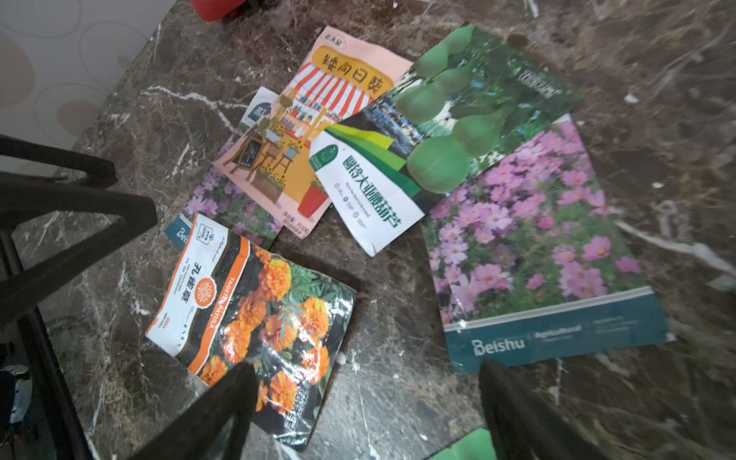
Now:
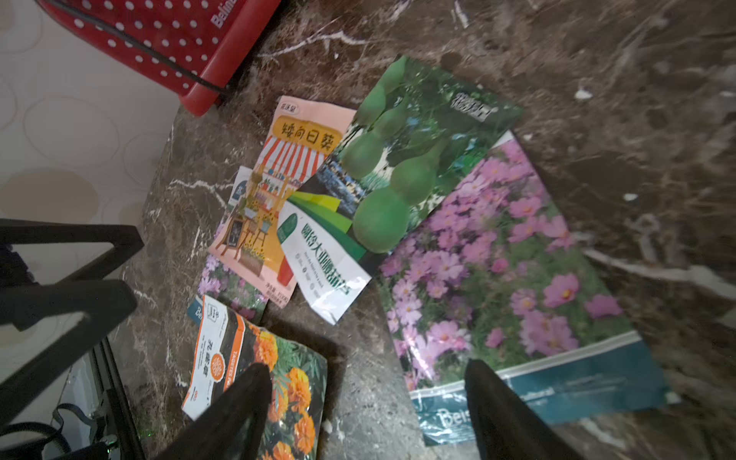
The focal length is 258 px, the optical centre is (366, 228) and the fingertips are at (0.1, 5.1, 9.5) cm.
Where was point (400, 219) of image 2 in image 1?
[460, 166]
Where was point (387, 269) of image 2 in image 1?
[435, 213]
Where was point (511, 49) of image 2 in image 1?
[575, 46]
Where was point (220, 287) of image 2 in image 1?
[217, 209]
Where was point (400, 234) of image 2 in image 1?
[459, 180]
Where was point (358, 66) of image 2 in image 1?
[420, 22]
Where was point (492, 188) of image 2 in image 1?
[548, 156]
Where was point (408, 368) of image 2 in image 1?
[444, 304]
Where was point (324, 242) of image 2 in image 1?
[371, 176]
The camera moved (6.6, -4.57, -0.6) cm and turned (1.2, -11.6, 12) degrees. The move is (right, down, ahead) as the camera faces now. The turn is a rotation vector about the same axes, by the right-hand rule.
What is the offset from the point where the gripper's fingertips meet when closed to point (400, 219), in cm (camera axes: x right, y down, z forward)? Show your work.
In image 1: (460, 166)
Lens distortion: small
With the camera's turn undone = (460, 166) rotated by (-1.2, 11.6, -12) degrees = (507, 140)
Parallax in x = 507 - 400 = 107 px
Pixels from centre = 507 - 366 = 141 px
Depth = (focal length * move right - pixels from centre * move ahead) / parallax = (258 * 6.6 - 141 * (-0.6)) / 107 = (1702.8 - (-84.6)) / 107 = 1787.4 / 107 = 16.7 cm
Right of the camera = (x - centre x) * depth / focal length = (400 - 366) * 16.7 / 258 = 2.2 cm
Down from the camera = (y - centre y) * depth / focal length = (219 - 228) * 16.7 / 258 = -0.6 cm
From the fingertips = (right, down, depth) - fingertips = (2.2, -0.6, 16.7) - (0.1, 5.1, 9.5) = (2.1, -5.7, 7.2) cm
If I closed now, would that point be between the fingertips? no
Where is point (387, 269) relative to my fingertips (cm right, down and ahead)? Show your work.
In image 1: (435, 213)
Lens distortion: small
With the camera's turn undone = (435, 213) rotated by (-1.2, 11.6, -12) degrees = (490, 197)
Parallax in x = 490 - 387 = 103 px
Pixels from centre = 490 - 366 = 124 px
Depth = (focal length * move right - pixels from centre * move ahead) / parallax = (258 * 6.6 - 124 * (-0.6)) / 103 = (1702.8 - (-74.4)) / 103 = 1777.2 / 103 = 17.3 cm
Right of the camera = (x - centre x) * depth / focal length = (387 - 366) * 17.3 / 258 = 1.4 cm
Down from the camera = (y - centre y) * depth / focal length = (269 - 228) * 17.3 / 258 = 2.7 cm
From the fingertips = (right, down, depth) - fingertips = (1.4, 2.7, 17.3) - (0.1, 5.1, 9.5) = (1.3, -2.4, 7.8) cm
If I closed now, would that point be between the fingertips? no
